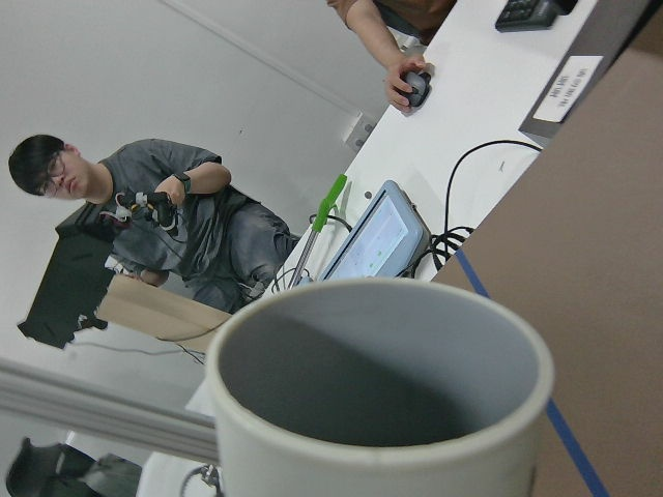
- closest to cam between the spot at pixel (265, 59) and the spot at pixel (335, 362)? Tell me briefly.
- Going with the spot at pixel (335, 362).
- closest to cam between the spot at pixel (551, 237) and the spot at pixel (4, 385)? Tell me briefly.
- Going with the spot at pixel (551, 237).
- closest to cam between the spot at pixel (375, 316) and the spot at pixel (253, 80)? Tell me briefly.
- Going with the spot at pixel (375, 316).
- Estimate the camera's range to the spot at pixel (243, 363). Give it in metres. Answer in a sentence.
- I'd estimate 0.136 m.
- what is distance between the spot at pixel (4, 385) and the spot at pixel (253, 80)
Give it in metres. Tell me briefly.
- roughly 1.939 m
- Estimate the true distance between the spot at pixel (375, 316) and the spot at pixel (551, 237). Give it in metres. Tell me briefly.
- 0.330 m or so.
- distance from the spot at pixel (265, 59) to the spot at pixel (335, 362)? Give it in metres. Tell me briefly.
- Estimated: 2.244 m.
